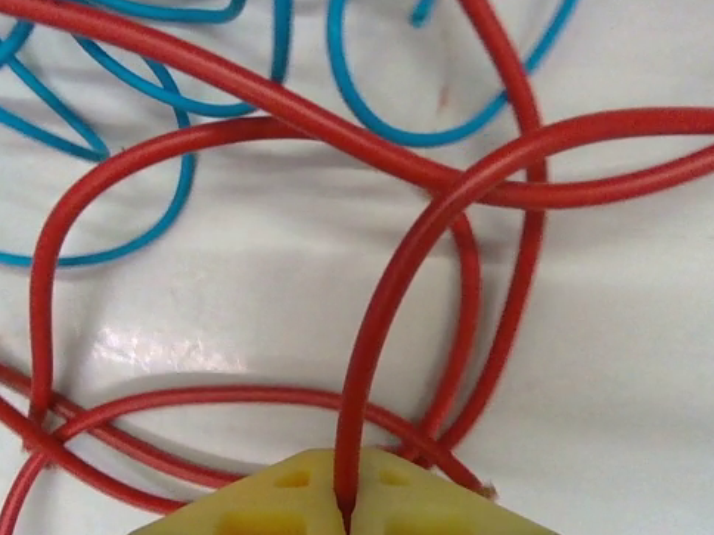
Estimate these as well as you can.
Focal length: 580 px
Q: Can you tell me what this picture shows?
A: It shows loops of red and blue cable or cord spread over a white surface, with yellow gripper fingers at the bottom edge around part of a red one.
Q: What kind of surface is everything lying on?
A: Everything is lying on a smooth, slightly shiny white surface.
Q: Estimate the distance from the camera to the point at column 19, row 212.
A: 9.7 cm
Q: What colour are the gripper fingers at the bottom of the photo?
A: The gripper fingers are yellow.
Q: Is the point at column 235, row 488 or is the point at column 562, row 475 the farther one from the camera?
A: The point at column 562, row 475
